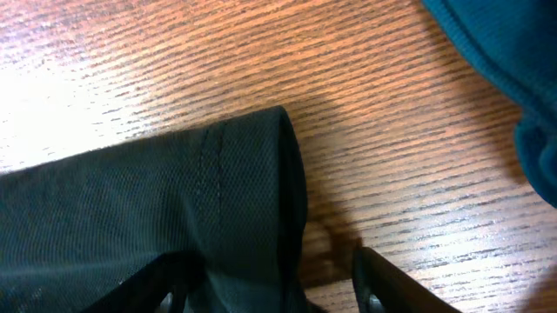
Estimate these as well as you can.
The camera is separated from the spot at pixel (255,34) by 8cm.
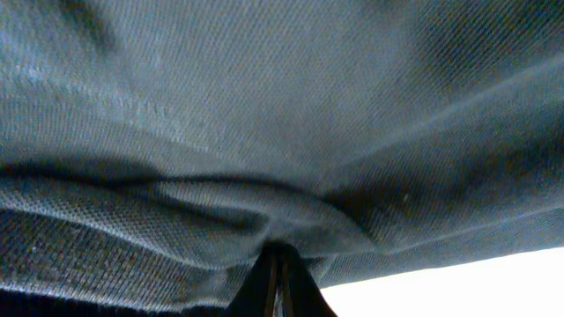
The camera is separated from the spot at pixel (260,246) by 9cm.
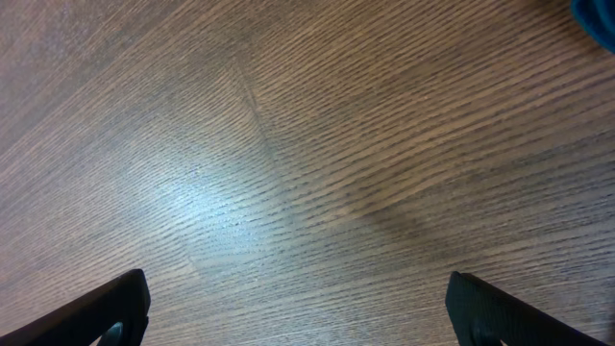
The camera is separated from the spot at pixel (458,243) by 13cm.
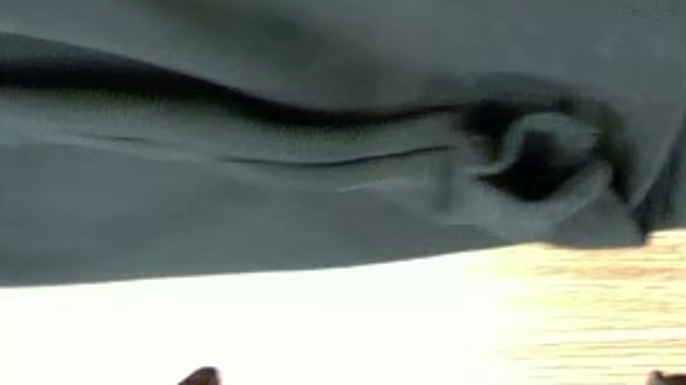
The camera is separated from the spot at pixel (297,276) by 28cm.
